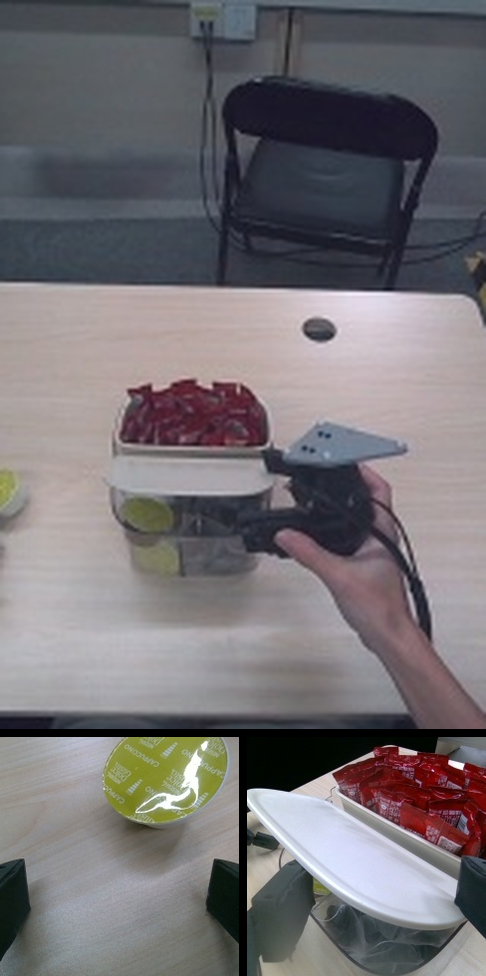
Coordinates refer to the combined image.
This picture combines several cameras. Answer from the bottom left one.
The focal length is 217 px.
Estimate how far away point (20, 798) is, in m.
0.138
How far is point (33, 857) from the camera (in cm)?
11.9
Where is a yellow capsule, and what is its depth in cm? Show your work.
Location: (165, 779)
Edges: (104, 782), (222, 782)
Apparent span = 222 - 104 = 118 px
True span ≈ 4.9 cm
Distance = focal length * true span / apparent span = 217 * 4.9 / 118 = 9.0 cm
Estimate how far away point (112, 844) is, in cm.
12.2
